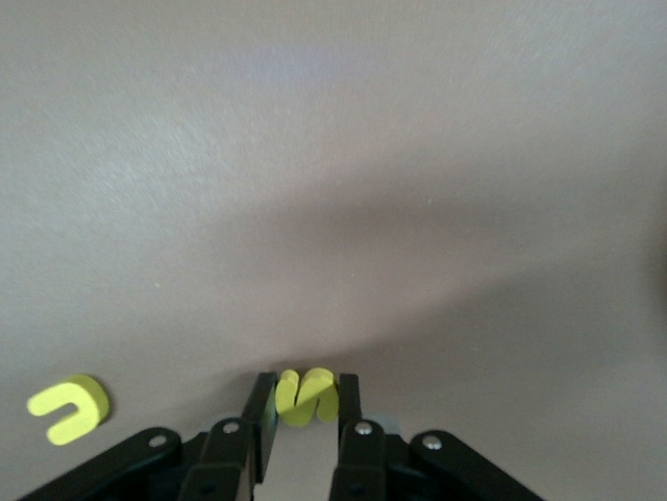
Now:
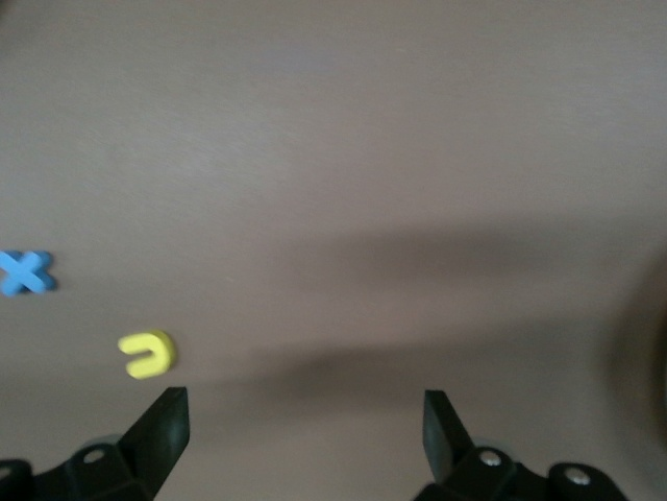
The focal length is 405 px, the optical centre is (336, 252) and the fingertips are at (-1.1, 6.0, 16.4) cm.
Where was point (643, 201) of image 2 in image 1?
out of view
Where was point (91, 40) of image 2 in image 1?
out of view
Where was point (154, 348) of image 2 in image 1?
[77, 400]
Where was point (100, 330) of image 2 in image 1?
[3, 394]
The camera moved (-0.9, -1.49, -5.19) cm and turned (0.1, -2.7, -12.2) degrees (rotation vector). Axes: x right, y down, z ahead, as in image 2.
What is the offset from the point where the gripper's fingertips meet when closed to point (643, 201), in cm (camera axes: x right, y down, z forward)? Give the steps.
In image 1: out of view, so can't triangulate
Estimated depth: about 20.5 cm
Right of the camera: about 15.8 cm
Down from the camera: about -2.6 cm
From the fingertips = (right, down, depth) - fingertips = (15.8, -2.6, 20.5) - (-1.1, 6.0, 16.4) = (16.9, -8.6, 4.1) cm
Between the fingers? no
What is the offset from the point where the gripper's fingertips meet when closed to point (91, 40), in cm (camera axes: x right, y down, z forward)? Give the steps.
In image 1: out of view, so can't triangulate
Estimated depth: about 20.5 cm
Right of the camera: about -12.6 cm
Down from the camera: about -10.9 cm
From the fingertips = (right, down, depth) - fingertips = (-12.6, -10.9, 20.5) - (-1.1, 6.0, 16.4) = (-11.5, -16.9, 4.1) cm
Between the fingers? no
